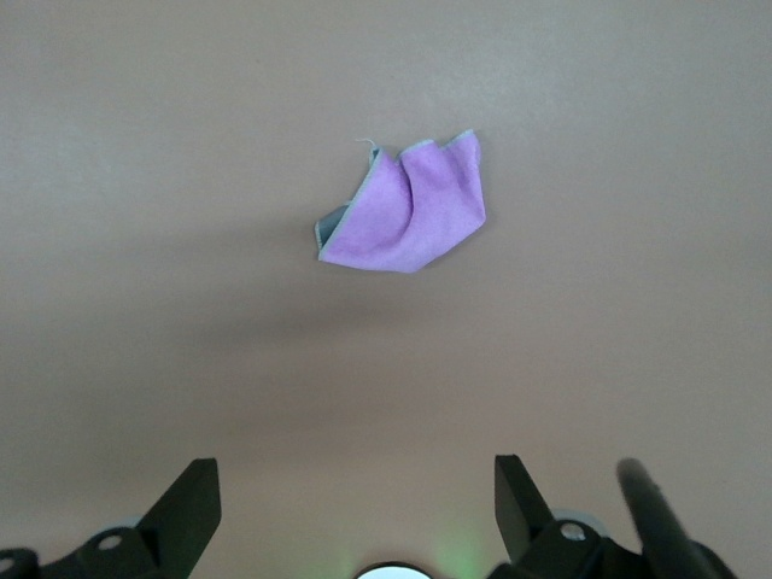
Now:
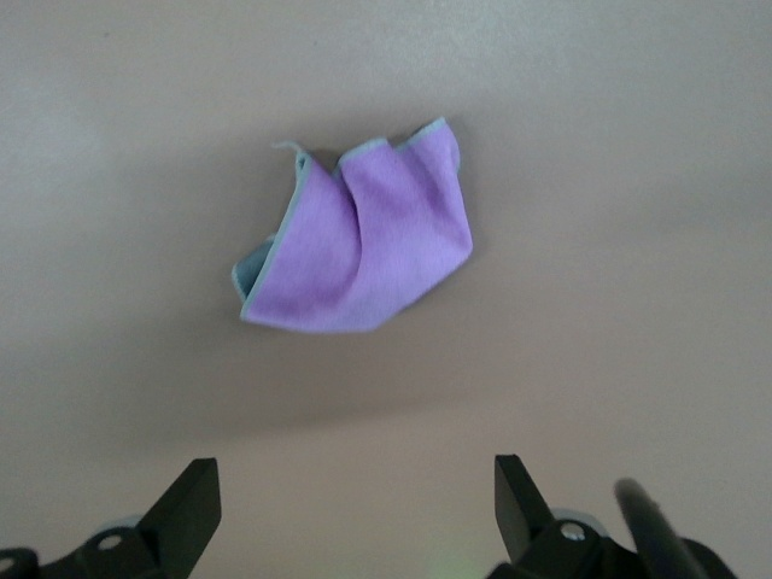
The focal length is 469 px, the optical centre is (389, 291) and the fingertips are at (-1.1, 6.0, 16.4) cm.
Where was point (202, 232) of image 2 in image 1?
[298, 196]
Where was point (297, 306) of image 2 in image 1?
[361, 250]
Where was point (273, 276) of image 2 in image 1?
[346, 229]
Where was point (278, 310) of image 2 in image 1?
[347, 252]
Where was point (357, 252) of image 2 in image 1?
[409, 212]
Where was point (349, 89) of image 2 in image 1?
[411, 107]
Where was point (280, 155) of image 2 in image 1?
[360, 147]
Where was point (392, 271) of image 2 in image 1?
[432, 225]
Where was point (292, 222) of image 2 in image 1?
[365, 190]
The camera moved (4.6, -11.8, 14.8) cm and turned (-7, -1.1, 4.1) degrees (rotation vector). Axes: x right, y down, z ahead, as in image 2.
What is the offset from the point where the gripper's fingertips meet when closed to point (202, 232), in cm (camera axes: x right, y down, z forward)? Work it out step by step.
Match in image 1: (298, 196)
Lens distortion: small
Corrected for the turn = (298, 196) rotated by (7, 1.1, -4.1) degrees = (296, 142)
Disparity in x = 296 − 202 = 94 px
Pixels from centre = 296 − 389 = -93 px
Depth = (focal length × move right − pixels from centre × move ahead) / disparity = (469 × 4.6 − (-93) × 14.8) / 94 = (2157.4 − (-1376.4)) / 94 = 3533.8 / 94 = 37.6 cm
Right of the camera = (x − centre x) × depth / focal length = (202 − 389) × 37.6 / 469 = -15.0 cm
Down from the camera = (y − centre y) × depth / focal length = (232 − 291) × 37.6 / 469 = -4.7 cm
From the fingertips = (right, down, depth) − fingertips = (-15.0, -4.7, 37.6) − (-1.1, 6.0, 16.4) = (-13.9, -10.7, 21.2) cm
Between the fingers? no
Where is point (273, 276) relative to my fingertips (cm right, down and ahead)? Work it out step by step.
Match in image 1: (346, 229)
Lens distortion: small
Corrected for the turn = (346, 229) rotated by (7, 1.1, -4.1) degrees = (348, 173)
Disparity in y = 173 − 276 = -103 px
Pixels from centre = 173 − 291 = -118 px
Depth = (focal length × move down − pixels from centre × move ahead) / disparity = (469 × (-11.8) − (-118) × 14.8) / (-103) = (-5534.2 − (-1746.4)) / (-103) = -3787.8 / (-103) = 36.8 cm
Right of the camera = (x − centre x) × depth / focal length = (273 − 389) × 36.8 / 469 = -9.1 cm
Down from the camera = (y − centre y) × depth / focal length = (276 − 291) × 36.8 / 469 = -1.2 cm
From the fingertips = (right, down, depth) − fingertips = (-9.1, -1.2, 36.8) − (-1.1, 6.0, 16.4) = (-8.0, -7.2, 20.4) cm
Between the fingers? no
